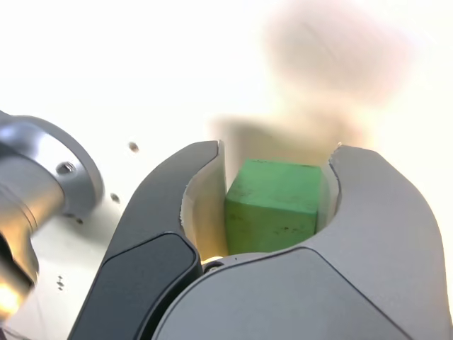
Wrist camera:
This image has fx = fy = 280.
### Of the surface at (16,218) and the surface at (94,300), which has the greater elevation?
The surface at (94,300).

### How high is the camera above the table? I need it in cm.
Approximately 16.4 cm.

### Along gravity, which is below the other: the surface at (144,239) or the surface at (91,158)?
The surface at (91,158).

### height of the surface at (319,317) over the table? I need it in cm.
Approximately 13.5 cm.

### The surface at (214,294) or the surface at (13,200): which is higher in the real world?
The surface at (214,294).

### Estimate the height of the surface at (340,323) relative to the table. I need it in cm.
Approximately 13.5 cm.

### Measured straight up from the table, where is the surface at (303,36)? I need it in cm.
Approximately 0.0 cm.

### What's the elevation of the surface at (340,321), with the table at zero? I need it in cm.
Approximately 13.5 cm.

